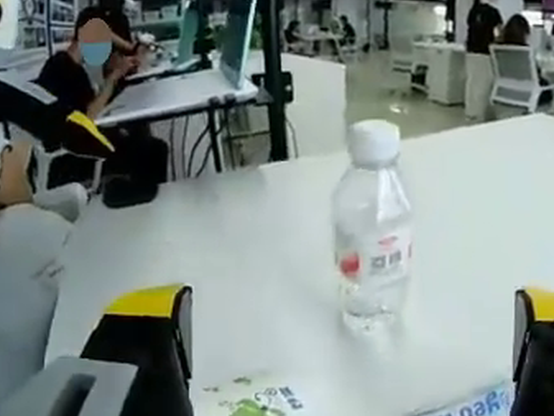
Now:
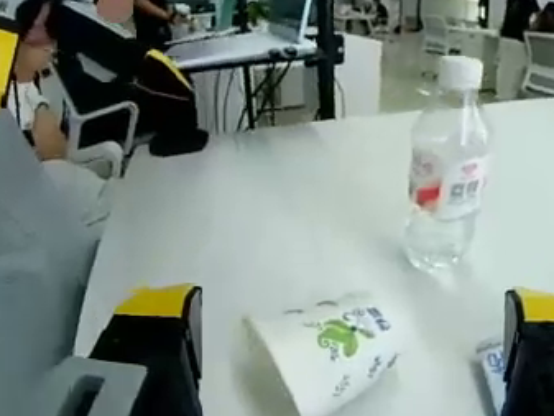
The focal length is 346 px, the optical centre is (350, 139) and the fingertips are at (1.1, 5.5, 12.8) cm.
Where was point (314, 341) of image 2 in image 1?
out of view
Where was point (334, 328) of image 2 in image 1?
[245, 407]
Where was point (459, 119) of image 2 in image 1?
[376, 192]
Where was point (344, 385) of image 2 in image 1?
out of view
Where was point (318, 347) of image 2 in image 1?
out of view
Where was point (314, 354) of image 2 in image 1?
out of view
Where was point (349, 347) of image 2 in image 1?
out of view
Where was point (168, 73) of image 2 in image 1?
[91, 137]
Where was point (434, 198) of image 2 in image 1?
[355, 269]
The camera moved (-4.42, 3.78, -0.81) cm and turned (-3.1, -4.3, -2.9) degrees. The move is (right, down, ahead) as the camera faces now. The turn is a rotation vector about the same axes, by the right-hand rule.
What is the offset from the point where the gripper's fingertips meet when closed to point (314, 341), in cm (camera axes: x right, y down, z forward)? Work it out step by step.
Match in image 1: out of view, so can't triangulate
Estimated depth ≈ 14.8 cm
Right of the camera ≈ -1.7 cm
Down from the camera ≈ 9.9 cm
From the fingertips = (right, down, depth) - fingertips = (-1.7, 9.9, 14.8) - (1.1, 5.5, 12.8) = (-2.8, 4.4, 2.0) cm
If I closed now, would that point be between the fingertips? no
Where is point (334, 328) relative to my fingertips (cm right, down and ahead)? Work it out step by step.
Match in image 1: (245, 407)
Lens distortion: too large to triangulate
Estimated depth ≈ 15.8 cm
Right of the camera ≈ -0.8 cm
Down from the camera ≈ 9.6 cm
From the fingertips = (right, down, depth) - fingertips = (-0.8, 9.6, 15.8) - (1.1, 5.5, 12.8) = (-1.9, 4.1, 3.0) cm
If I closed now, would that point be between the fingertips? no
